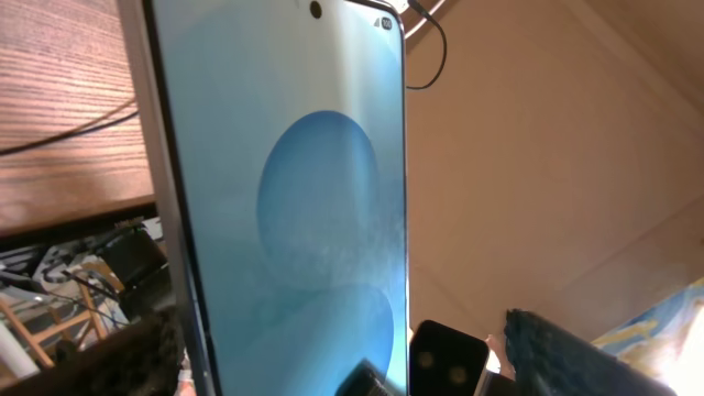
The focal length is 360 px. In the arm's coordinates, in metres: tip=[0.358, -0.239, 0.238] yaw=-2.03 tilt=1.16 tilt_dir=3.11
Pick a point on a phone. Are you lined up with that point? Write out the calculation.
Phone: pixel (287, 198)
Going straight down, the gripper lands at: (349, 325)
Offset right in the picture ≈ 0.012 m, ignoring height (the point only appears left of the landing spot because of the viewpoint)
Offset up in the picture ≈ 0.026 m
Picture right, in the arm's axes = (cos(yaw), sin(yaw)) = (cos(-2.03), sin(-2.03)) = (-0.443, -0.896)
Picture up, in the arm's axes = (-sin(yaw), cos(yaw)) = (0.896, -0.443)
Move = offset right × picture right + offset up × picture up = 0.012 × (-0.443, -0.896) + 0.026 × (0.896, -0.443) = (0.018, -0.022) m
Target = tip + move = (0.358, -0.239) + (0.018, -0.022) = (0.376, -0.261) m
Length of the move = √(0.018² + (-0.022)²) = 0.028 m
Lined up (within 0.02 m)? 0.028 ≥ 0.02, so no
